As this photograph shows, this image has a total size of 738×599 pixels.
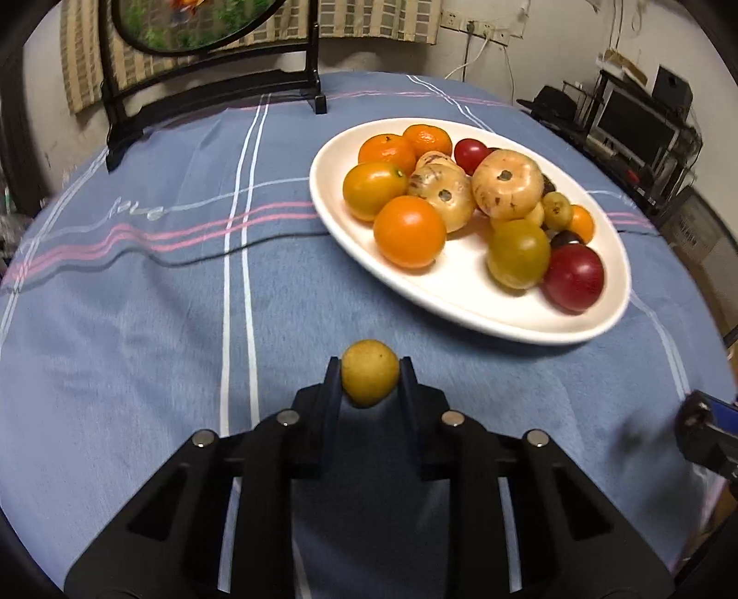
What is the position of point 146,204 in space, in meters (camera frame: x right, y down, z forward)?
(-0.206, -0.081, 0.193)

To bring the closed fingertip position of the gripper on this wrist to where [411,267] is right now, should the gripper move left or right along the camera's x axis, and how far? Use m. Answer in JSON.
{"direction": "right", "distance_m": 0.023}

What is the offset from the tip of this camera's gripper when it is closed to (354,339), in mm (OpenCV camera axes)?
(-7, -12, 8)

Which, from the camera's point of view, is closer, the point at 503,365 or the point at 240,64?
the point at 503,365

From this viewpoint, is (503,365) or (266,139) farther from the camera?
(266,139)

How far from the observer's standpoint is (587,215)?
0.171 metres

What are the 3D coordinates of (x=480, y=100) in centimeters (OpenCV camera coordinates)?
(21.3, -36.5, 41.6)

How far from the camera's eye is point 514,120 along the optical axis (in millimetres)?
375

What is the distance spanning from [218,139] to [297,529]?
36.9cm

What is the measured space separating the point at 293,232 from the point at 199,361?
0.098 m

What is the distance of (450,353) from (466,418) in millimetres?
60

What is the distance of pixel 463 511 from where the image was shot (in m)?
0.044

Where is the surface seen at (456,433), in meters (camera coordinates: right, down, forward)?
(0.025, 0.040, 0.071)

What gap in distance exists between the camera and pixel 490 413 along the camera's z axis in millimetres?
117

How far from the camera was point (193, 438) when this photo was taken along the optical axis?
0.209 ft

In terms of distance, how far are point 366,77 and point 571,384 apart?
24.09 inches

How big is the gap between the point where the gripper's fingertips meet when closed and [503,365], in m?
0.071

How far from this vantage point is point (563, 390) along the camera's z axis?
12.2 cm

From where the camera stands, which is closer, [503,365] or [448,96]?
[503,365]

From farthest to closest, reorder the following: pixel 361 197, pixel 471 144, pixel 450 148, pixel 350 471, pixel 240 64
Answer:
pixel 240 64
pixel 450 148
pixel 471 144
pixel 361 197
pixel 350 471

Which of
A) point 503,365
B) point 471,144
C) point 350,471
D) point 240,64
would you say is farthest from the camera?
point 240,64

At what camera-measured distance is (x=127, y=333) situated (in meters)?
0.113

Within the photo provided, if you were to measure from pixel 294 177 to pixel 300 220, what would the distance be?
63 mm

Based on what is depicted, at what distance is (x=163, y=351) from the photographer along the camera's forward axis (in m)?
0.112

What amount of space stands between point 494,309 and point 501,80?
52.69 inches

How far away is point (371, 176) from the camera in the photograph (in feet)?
0.501

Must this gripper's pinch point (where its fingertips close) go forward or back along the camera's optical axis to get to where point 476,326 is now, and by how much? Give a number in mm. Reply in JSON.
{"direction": "back", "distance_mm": 20}
